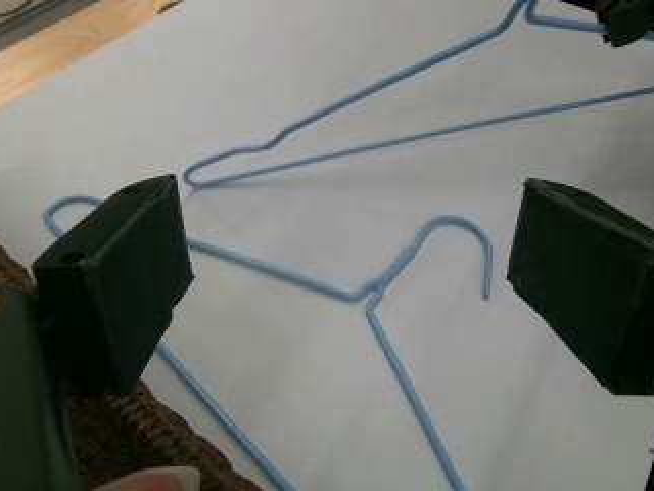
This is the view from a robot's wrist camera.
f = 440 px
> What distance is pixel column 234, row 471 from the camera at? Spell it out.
One hundred nineteen millimetres.
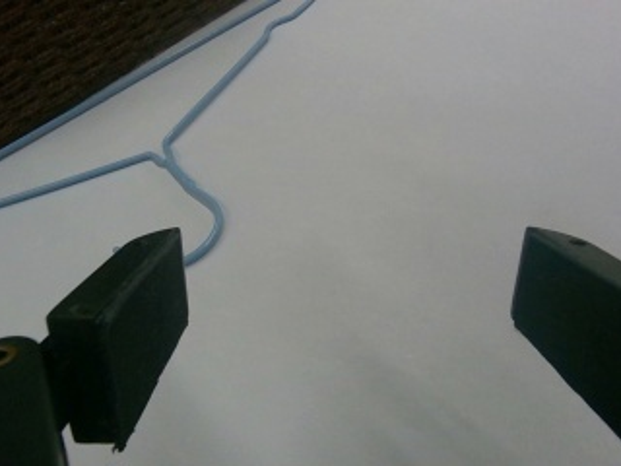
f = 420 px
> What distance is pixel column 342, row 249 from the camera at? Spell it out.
Two hundred one millimetres.
